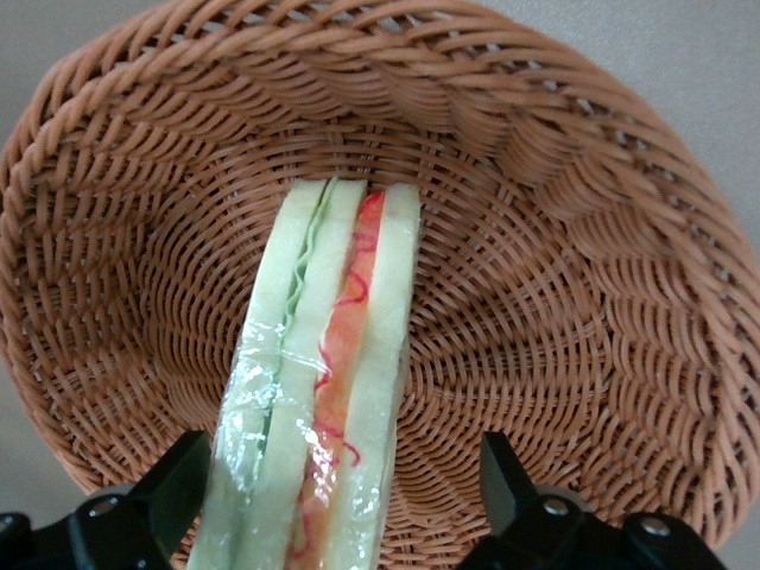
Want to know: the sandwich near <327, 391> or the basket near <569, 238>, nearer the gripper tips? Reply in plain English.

The sandwich, it's closer.

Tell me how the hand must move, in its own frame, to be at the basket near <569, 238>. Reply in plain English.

It's 3.2 inches right, 2.8 inches up and 0.6 inches forward in the gripper's frame.

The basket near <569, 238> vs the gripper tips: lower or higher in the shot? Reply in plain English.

In the shot, the basket near <569, 238> appears higher than the gripper tips.

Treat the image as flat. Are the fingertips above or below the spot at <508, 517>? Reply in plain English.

In the image, the fingertips are above the spot at <508, 517>.

